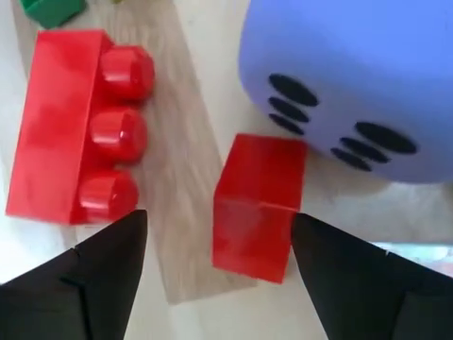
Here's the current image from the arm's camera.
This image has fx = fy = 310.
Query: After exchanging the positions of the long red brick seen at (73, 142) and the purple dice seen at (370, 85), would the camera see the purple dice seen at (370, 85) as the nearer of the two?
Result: no
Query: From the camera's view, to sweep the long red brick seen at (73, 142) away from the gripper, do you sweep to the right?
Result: no
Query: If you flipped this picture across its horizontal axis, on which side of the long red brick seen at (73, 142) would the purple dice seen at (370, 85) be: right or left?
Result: right
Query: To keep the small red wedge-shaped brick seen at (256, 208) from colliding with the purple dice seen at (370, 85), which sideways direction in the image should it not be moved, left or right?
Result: right
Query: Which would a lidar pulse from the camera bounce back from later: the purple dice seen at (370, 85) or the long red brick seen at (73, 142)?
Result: the long red brick
